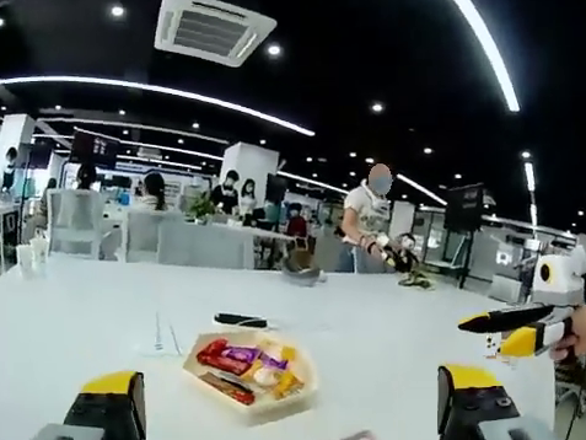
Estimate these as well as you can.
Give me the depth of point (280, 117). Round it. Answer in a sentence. From the viewpoint of this photo, point (280, 117) is 403 cm away.
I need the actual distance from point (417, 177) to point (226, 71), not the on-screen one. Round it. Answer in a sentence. The distance from point (417, 177) to point (226, 71) is 459 cm.
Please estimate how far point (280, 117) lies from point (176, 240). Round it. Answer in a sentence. The direct distance between point (280, 117) and point (176, 240) works out to 350 cm.
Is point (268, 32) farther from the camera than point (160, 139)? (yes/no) no
